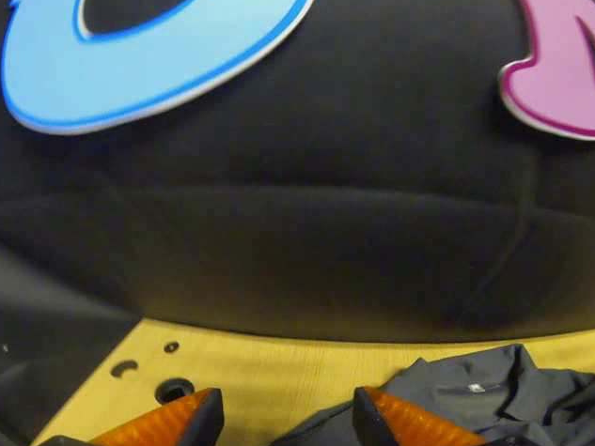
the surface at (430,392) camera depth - 26.3 cm
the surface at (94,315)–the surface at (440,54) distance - 57.9 cm
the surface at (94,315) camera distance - 40.4 cm
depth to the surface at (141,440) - 6.9 cm
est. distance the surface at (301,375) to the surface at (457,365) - 19.8 cm
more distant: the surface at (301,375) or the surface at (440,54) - the surface at (301,375)
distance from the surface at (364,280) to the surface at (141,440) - 21.4 cm
